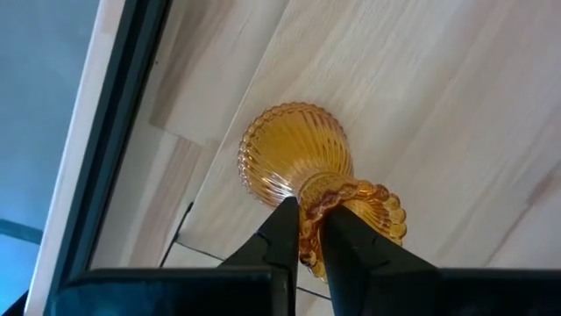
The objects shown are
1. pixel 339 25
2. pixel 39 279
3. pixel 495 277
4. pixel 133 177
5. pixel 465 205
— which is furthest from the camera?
pixel 39 279

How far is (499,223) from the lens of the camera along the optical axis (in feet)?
0.858

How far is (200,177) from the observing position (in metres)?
0.226

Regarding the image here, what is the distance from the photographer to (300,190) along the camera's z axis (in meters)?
0.123

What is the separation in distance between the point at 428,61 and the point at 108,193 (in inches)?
9.66

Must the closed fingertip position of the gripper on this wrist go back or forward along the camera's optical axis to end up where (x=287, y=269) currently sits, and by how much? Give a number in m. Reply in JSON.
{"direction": "back", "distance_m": 0.051}

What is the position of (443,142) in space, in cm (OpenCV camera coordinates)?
(10.3, -1.2, 18.2)

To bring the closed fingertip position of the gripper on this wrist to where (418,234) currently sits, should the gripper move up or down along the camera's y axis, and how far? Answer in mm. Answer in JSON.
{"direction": "down", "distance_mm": 35}

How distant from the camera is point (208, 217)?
192 mm

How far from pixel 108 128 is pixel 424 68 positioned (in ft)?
0.690

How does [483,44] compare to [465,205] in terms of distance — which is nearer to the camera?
[483,44]

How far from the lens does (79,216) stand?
0.715ft

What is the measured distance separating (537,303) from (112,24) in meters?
0.223

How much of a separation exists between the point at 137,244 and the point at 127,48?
0.160m

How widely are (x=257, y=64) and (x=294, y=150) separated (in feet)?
0.277

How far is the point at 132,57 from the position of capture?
0.180 metres

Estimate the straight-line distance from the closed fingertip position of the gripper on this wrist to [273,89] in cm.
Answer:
8.2

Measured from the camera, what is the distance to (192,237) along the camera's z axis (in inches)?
7.80

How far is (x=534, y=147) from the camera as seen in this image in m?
0.187

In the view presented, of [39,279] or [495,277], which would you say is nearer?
[495,277]

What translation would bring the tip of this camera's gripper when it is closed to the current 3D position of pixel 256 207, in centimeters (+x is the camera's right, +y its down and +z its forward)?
(-2.8, 1.3, 8.3)

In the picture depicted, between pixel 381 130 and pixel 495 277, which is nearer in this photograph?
pixel 495 277

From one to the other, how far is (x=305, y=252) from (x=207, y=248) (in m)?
0.133

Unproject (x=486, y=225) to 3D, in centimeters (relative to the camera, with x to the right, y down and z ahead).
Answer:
(18.9, 6.0, 26.1)

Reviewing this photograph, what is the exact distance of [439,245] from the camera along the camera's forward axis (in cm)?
21.0

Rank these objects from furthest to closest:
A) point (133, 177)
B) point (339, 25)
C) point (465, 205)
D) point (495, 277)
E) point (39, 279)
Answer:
1. point (39, 279)
2. point (133, 177)
3. point (465, 205)
4. point (339, 25)
5. point (495, 277)

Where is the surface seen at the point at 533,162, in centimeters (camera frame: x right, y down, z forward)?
(21.6, 0.2, 24.2)
